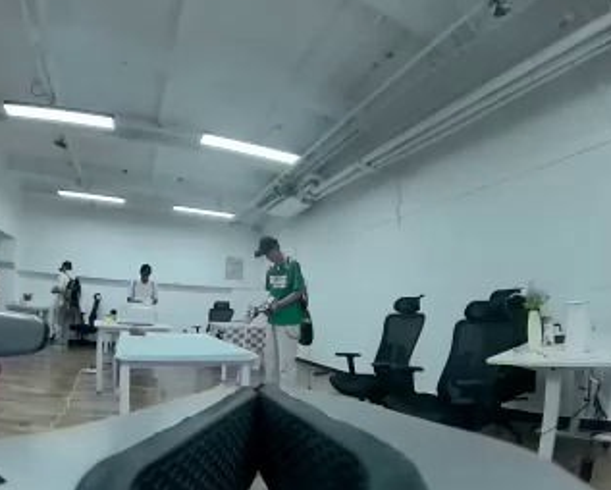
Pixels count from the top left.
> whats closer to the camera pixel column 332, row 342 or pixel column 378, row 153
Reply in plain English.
Closer: pixel column 378, row 153
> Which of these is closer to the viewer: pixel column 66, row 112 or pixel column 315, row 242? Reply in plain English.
Pixel column 66, row 112, it seems.
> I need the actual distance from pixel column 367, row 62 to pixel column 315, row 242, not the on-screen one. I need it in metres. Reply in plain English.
My estimate is 3.14 m.
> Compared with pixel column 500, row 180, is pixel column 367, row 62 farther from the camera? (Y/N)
Y
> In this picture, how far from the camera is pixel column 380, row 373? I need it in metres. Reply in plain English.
Depth: 2.47 m.
